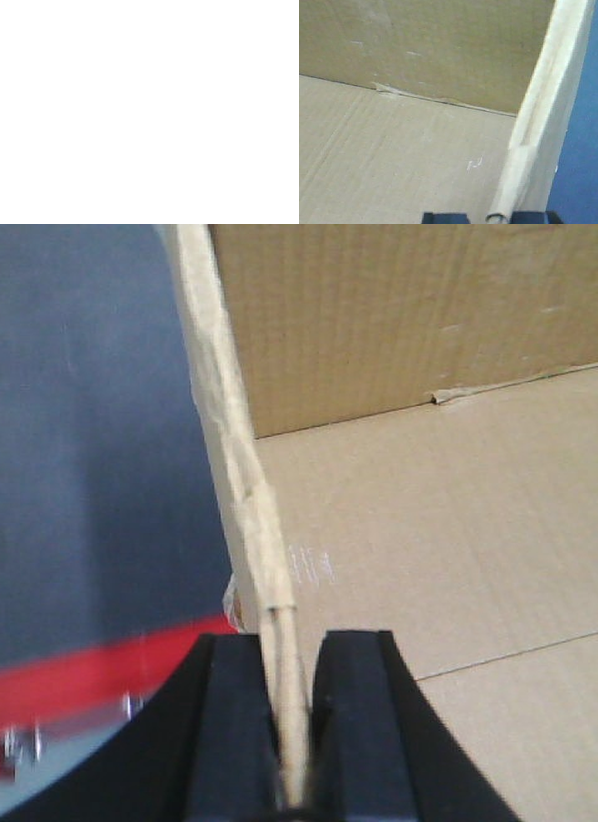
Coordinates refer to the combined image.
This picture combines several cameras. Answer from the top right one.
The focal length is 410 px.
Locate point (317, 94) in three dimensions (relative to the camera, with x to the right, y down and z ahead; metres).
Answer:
(-0.123, -0.017, 0.405)

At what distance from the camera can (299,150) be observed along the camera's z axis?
0.368 m

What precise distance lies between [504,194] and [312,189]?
27.0cm

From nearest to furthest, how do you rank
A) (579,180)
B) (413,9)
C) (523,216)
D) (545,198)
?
(523,216)
(545,198)
(413,9)
(579,180)

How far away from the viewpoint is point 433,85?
359mm

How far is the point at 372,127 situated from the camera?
1.211 ft

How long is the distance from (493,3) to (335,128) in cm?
18.8

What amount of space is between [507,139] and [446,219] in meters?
0.248

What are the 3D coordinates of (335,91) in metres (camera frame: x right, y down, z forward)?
(-0.107, -0.020, 0.404)

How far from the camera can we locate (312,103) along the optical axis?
39.9 cm

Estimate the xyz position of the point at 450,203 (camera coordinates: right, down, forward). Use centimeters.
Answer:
(0.2, 7.0, 31.1)

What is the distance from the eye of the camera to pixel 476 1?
0.893ft

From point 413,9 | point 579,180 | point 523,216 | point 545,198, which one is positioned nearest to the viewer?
point 523,216

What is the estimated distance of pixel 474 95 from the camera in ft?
1.152

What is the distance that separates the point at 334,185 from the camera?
0.339 meters

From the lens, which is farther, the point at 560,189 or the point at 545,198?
the point at 560,189

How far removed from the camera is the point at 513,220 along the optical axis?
0.104 m

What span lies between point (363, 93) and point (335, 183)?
0.312 ft

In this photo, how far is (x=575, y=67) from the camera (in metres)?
0.137

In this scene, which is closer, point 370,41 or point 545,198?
point 545,198

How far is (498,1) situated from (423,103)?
0.458 feet

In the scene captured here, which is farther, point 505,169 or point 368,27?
point 368,27

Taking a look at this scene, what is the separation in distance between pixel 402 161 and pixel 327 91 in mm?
115
